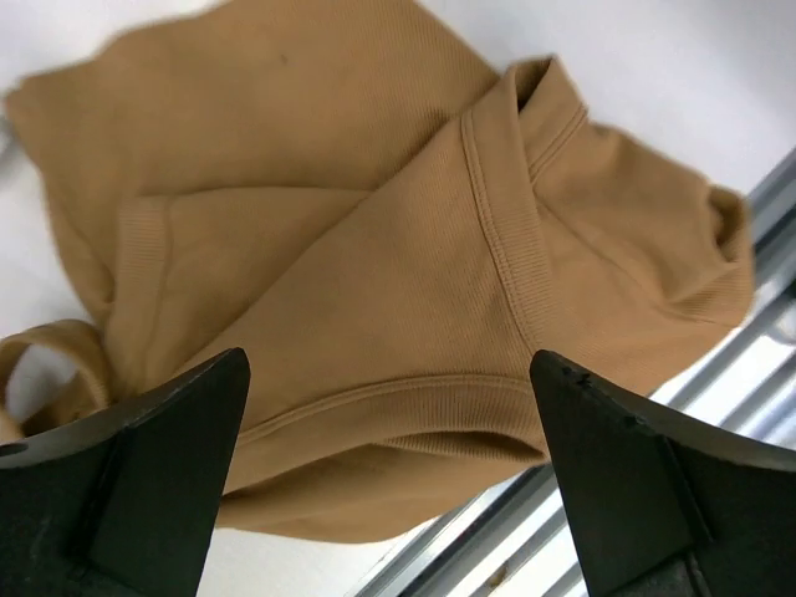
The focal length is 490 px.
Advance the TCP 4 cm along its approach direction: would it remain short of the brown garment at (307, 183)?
yes
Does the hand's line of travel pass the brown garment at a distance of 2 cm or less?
no
